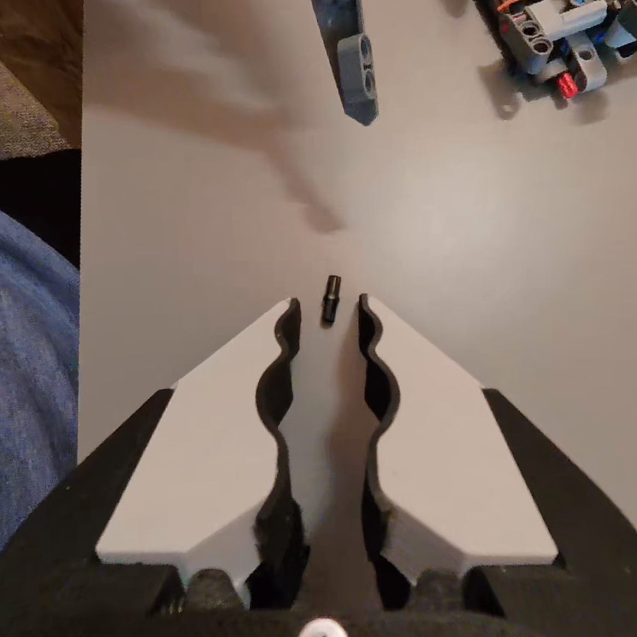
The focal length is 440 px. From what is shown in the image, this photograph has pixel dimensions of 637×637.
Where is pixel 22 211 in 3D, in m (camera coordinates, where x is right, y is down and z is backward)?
(-0.180, -0.064, -0.277)

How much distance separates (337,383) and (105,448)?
0.278 ft

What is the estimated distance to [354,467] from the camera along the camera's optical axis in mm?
144

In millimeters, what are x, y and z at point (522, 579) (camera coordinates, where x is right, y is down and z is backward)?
(28, 36, -58)

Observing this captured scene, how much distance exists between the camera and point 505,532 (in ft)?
0.208

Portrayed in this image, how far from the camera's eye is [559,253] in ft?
0.517

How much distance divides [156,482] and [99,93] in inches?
6.61

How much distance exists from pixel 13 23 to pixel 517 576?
700 mm

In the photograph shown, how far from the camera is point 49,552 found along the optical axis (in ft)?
0.203

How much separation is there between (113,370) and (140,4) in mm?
150

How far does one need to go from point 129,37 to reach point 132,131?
0.137ft

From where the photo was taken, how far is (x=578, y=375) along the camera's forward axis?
147mm

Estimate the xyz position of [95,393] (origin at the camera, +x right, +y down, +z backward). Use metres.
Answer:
(-0.077, 0.027, -0.153)

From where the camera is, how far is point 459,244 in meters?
0.160

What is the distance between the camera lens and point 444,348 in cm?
15.2

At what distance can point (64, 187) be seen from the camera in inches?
11.14

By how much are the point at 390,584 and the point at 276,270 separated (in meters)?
0.112

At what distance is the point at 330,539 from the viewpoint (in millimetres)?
139
